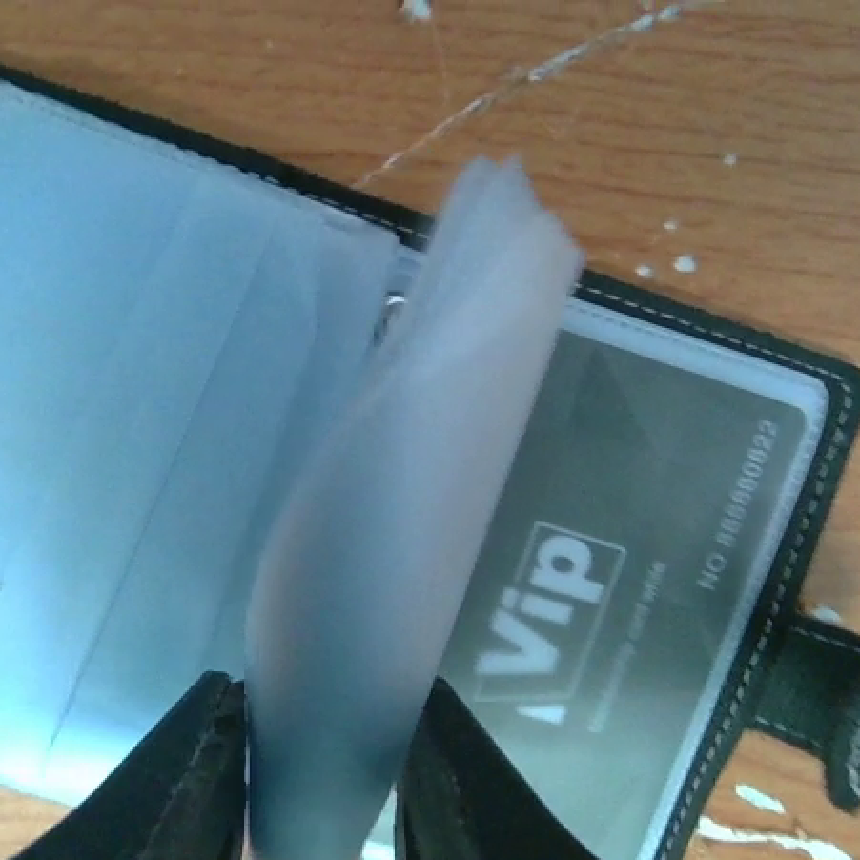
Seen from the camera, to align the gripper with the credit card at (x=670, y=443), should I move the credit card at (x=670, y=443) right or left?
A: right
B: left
B

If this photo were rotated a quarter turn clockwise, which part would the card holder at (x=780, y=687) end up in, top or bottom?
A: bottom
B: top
A

